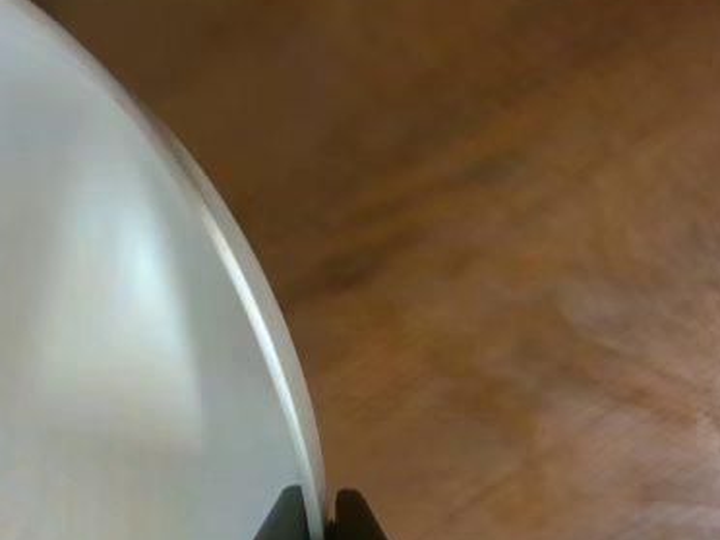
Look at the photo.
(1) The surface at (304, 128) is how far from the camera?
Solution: 19.6 centimeters.
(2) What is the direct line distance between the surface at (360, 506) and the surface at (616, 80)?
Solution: 15.3 centimeters.
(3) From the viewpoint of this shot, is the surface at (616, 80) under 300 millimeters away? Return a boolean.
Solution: True
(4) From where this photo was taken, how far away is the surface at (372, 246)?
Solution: 19.2 centimeters.
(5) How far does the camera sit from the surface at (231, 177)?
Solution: 19.8 centimeters.
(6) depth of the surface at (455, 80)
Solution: 19.2 centimeters.
